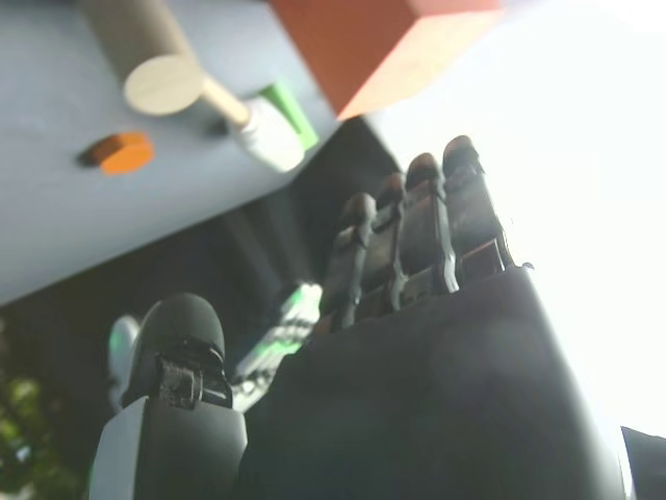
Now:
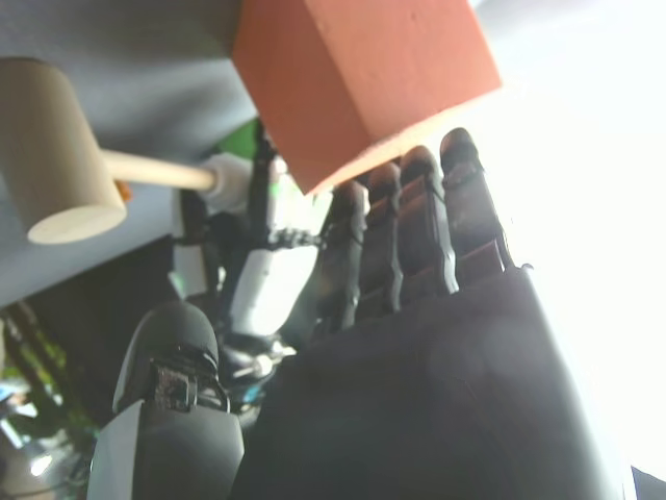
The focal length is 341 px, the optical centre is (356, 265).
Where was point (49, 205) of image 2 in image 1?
[154, 49]
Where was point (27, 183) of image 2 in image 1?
[133, 32]
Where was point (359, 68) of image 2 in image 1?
out of view
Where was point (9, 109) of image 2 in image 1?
out of view
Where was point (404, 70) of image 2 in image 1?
out of view
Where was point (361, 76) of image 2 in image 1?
out of view
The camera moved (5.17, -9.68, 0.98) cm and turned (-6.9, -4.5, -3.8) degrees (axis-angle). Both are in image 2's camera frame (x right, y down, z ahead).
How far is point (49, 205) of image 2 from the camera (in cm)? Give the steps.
Match in image 1: (154, 49)
Lens distortion: small
Without the rotation = (154, 49) rotated by (6.9, 4.5, 3.8) degrees = (189, -16)
Shift in y = -16 - 205 = -221 px
Pixels from centre = -16 - 265 = -281 px
Depth = (focal length * move down - pixels from centre * move ahead) / shift = (341 * (-9.68) - (-281) * 0.98) / (-221) = (-3300.88 - (-275.38)) / (-221) = -3025.5 / (-221) = 13.7 cm
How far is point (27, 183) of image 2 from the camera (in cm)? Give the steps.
Match in image 1: (133, 32)
Lens distortion: small
Without the rotation = (133, 32) rotated by (6.9, 4.5, 3.8) degrees = (168, -35)
Shift in y = -35 - 183 = -218 px
Pixels from centre = -35 - 265 = -300 px
Depth = (focal length * move down - pixels from centre * move ahead) / shift = (341 * (-9.68) - (-300) * 0.98) / (-218) = (-3300.88 - (-294)) / (-218) = -3006.88 / (-218) = 13.8 cm
